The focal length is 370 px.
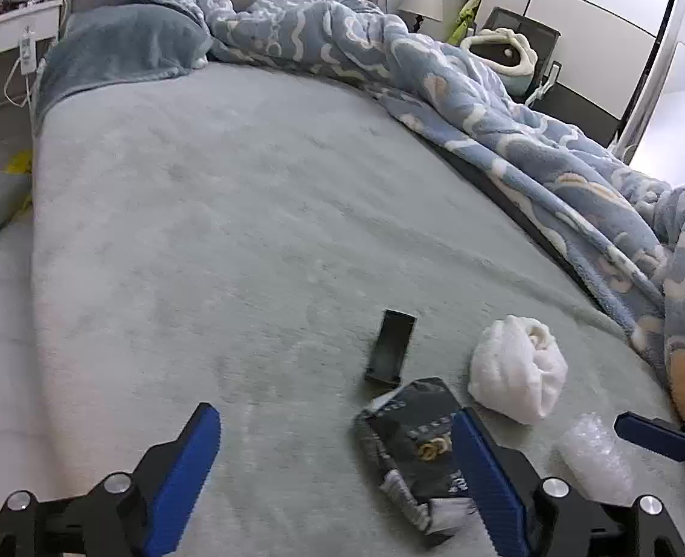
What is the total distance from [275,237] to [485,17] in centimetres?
228.5

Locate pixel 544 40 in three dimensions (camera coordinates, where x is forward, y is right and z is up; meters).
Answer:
(1.501, 1.102, 1.331)

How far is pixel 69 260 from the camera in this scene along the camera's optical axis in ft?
0.776

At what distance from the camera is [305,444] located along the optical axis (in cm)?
17.1

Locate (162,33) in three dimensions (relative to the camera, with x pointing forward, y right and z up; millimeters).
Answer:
(638, -401, 572)

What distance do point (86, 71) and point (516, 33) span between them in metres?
2.062

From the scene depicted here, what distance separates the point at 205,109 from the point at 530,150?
18.51 inches

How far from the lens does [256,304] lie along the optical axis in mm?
234

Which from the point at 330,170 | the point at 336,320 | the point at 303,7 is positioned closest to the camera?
the point at 336,320

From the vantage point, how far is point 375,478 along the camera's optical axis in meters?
0.164

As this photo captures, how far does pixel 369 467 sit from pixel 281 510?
0.049 metres

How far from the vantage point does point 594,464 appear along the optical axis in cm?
16.3

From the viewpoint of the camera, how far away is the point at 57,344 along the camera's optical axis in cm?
19.2

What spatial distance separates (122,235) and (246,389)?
0.171 m

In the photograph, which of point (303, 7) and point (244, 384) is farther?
point (303, 7)

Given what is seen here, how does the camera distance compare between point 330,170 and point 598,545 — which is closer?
point 598,545

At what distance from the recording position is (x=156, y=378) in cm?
18.1

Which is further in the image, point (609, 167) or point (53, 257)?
point (609, 167)

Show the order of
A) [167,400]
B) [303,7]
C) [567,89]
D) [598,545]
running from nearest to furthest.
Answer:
[598,545] < [167,400] < [303,7] < [567,89]

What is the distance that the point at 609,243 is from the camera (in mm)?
340

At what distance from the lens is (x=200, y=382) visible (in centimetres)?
18.5

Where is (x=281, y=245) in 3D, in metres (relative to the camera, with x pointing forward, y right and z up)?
(0.284, -0.047, 0.026)

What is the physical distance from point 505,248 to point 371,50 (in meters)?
0.569
